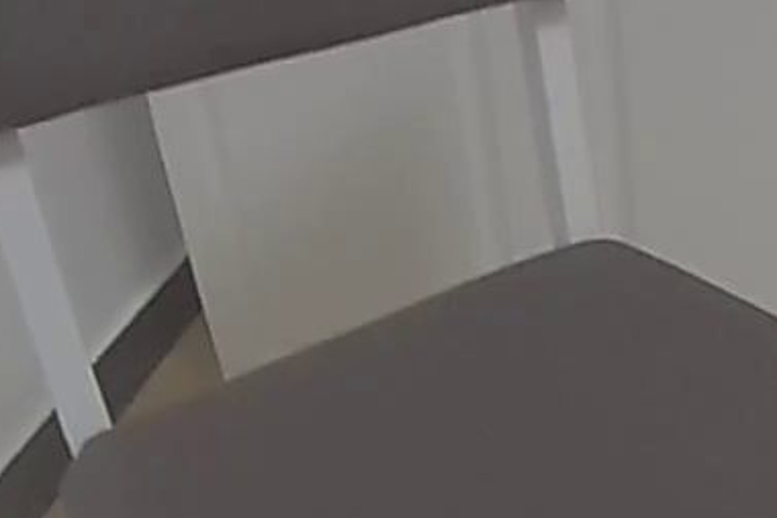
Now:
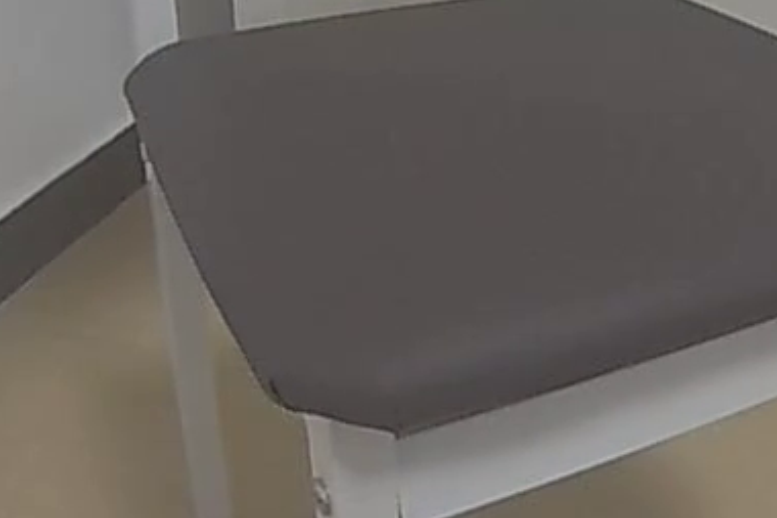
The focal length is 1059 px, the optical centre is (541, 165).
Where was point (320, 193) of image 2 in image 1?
out of view
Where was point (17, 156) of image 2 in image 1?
out of view
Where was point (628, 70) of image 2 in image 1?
[608, 412]
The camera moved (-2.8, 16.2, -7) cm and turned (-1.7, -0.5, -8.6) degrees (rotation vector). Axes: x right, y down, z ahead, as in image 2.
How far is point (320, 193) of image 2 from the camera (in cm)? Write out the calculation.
In image 1: out of view, so can't triangulate
Depth ~ 43.5 cm
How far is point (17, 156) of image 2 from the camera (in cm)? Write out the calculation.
In image 1: out of view, so can't triangulate
Depth ~ 111.5 cm
